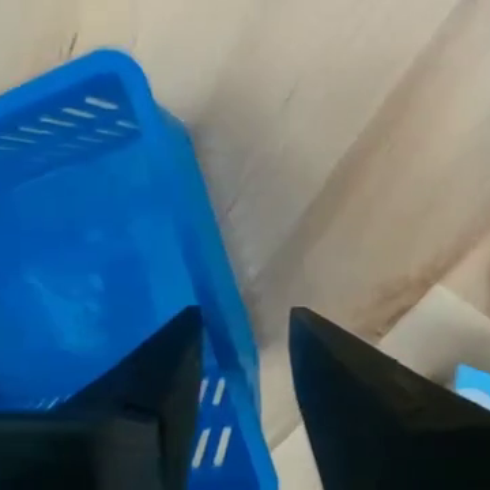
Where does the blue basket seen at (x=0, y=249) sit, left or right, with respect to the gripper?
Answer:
From what I can see, left.
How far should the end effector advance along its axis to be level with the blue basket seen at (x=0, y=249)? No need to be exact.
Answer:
Looks like 3 inches.
